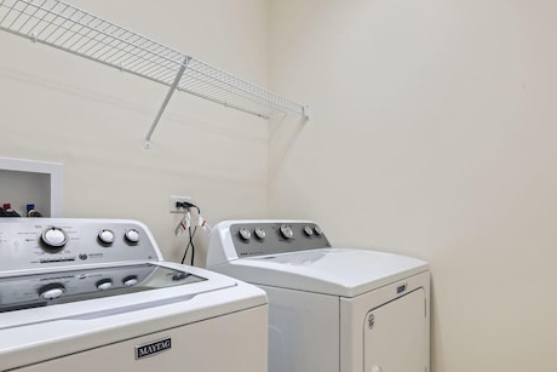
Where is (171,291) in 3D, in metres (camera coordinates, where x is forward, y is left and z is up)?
(0.90, 0.27, -0.26)

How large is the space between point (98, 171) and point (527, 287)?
1832mm

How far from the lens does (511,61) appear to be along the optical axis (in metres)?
1.55

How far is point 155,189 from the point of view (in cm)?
176

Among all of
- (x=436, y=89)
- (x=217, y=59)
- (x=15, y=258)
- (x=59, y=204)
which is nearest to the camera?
(x=15, y=258)

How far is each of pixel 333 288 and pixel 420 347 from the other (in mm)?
708

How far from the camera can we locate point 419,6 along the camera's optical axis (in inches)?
72.3

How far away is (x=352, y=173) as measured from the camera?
6.54 ft

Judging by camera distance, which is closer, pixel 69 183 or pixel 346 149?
pixel 69 183

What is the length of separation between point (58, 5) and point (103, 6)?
0.25 m

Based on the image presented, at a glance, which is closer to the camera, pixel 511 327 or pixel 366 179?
pixel 511 327

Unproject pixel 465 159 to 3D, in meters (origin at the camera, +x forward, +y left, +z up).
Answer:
(1.64, -0.84, 0.11)

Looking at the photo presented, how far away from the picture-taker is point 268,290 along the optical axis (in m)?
1.29

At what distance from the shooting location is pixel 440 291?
1642 millimetres

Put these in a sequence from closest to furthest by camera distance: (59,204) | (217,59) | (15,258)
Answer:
1. (15,258)
2. (59,204)
3. (217,59)

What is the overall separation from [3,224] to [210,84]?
3.54 ft

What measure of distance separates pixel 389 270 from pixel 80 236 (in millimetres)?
1096

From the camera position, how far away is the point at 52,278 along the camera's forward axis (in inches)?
40.5

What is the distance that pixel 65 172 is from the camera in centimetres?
147

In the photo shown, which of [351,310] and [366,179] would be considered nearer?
[351,310]

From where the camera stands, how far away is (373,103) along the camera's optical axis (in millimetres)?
1955

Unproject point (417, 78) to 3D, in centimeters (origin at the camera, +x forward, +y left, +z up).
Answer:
(181, -67, 52)

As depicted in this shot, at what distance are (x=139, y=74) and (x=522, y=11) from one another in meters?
1.60
